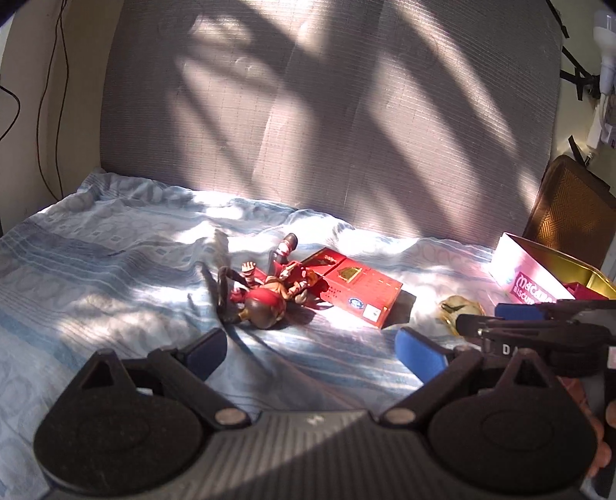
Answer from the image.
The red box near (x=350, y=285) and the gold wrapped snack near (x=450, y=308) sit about 10 cm from each other.
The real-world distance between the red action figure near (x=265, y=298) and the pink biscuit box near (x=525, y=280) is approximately 34 cm.
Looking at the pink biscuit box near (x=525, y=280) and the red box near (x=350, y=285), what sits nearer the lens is the red box.
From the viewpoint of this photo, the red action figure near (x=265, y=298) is 20 cm away.
